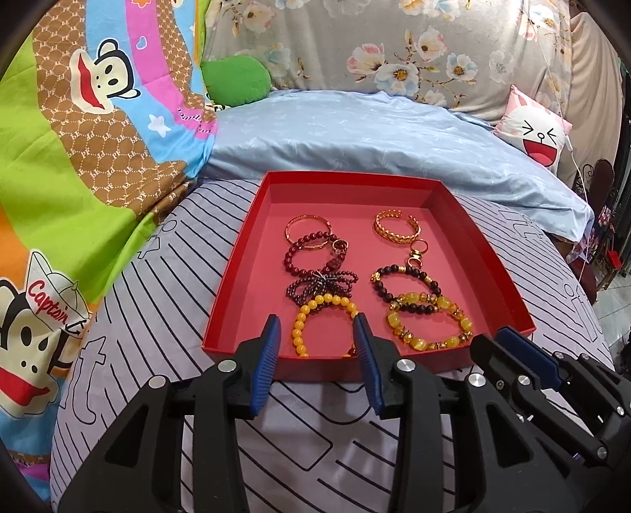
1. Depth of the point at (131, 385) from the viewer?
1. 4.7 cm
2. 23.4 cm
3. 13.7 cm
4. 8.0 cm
3.
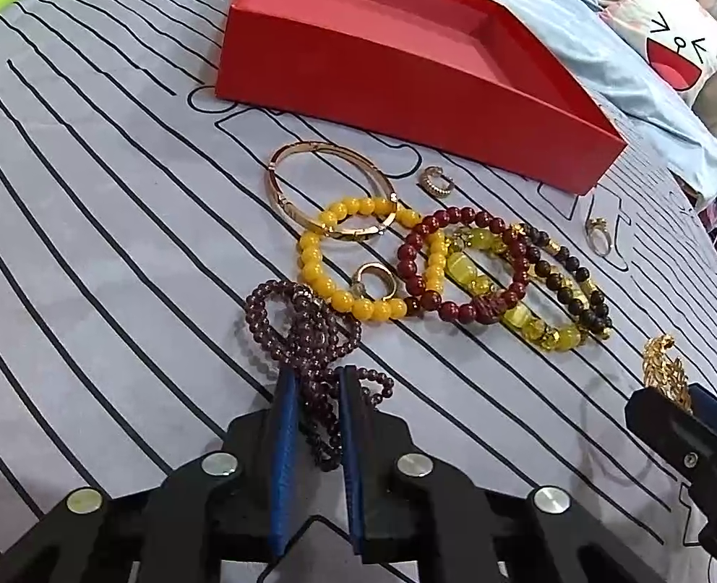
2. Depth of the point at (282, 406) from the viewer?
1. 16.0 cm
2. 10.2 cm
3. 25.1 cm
2.
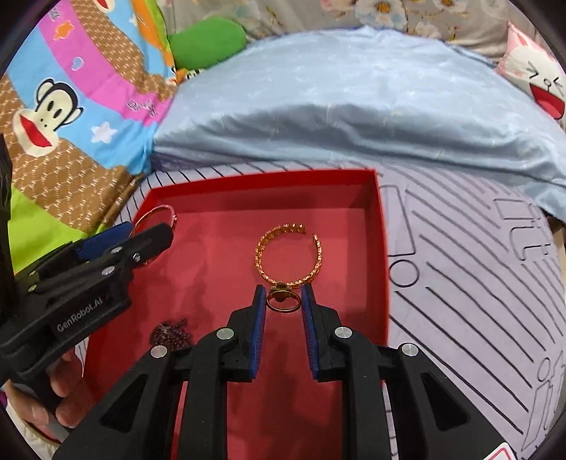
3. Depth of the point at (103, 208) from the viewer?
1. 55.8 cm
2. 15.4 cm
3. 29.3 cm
3.
